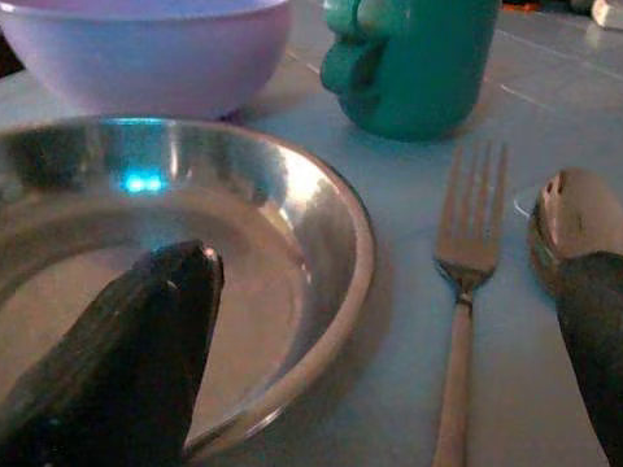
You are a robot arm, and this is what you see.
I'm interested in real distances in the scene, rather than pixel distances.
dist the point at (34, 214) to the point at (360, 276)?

~12.1 cm.

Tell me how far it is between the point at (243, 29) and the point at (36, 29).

~7.9 cm.

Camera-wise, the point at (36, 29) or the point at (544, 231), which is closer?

The point at (544, 231).

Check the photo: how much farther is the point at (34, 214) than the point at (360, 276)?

~5.4 cm.

